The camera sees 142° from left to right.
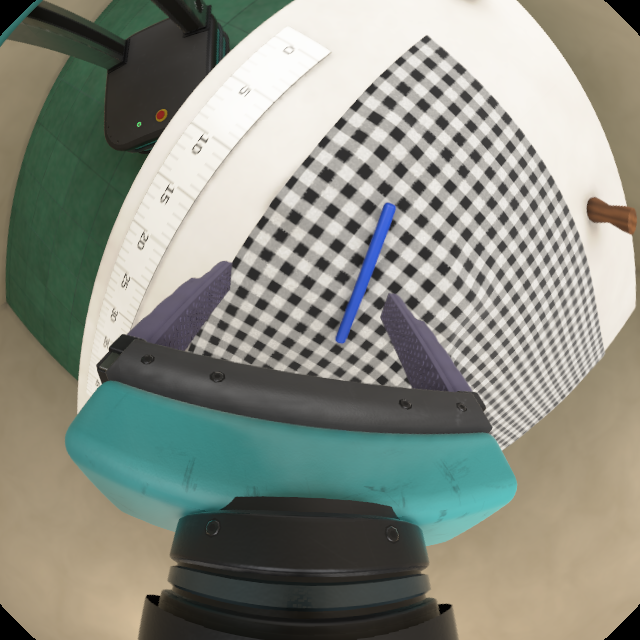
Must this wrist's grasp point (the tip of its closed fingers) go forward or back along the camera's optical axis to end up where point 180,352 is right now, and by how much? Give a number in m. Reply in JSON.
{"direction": "back", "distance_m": 0.132}

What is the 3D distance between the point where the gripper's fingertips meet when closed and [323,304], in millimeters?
170

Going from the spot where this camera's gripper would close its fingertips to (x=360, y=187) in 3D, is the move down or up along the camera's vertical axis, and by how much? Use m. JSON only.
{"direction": "up", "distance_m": 0.145}

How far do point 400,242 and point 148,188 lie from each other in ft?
1.235

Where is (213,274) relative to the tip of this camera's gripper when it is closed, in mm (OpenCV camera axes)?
(-63, -7, -44)

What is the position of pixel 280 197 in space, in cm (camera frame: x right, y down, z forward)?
(-5.0, -15.4, 29.7)

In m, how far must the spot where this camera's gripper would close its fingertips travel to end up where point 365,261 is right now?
0.158

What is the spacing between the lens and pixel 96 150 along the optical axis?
752 mm

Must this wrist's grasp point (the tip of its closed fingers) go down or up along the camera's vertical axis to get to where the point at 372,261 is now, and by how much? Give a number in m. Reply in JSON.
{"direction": "up", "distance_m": 0.054}

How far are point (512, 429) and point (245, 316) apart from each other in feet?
2.600

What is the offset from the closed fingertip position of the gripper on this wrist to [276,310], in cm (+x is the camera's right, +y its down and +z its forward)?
(-5.6, 1.0, 17.5)

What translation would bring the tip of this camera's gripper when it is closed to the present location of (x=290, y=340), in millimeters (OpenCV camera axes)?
(-38, 57, 199)

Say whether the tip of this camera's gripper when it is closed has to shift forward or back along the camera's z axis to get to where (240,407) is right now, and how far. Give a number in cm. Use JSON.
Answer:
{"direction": "back", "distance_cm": 14.4}

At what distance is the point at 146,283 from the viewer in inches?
13.81

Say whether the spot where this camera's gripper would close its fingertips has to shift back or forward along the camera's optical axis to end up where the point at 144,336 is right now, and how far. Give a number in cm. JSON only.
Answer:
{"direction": "back", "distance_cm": 11.7}

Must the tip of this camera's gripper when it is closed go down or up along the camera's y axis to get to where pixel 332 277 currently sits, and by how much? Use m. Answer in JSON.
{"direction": "up", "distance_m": 0.036}

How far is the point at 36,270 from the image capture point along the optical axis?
100.7 cm

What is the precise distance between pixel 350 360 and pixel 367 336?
53 mm

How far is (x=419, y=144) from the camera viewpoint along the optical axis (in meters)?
0.266

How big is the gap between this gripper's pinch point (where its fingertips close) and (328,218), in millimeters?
157
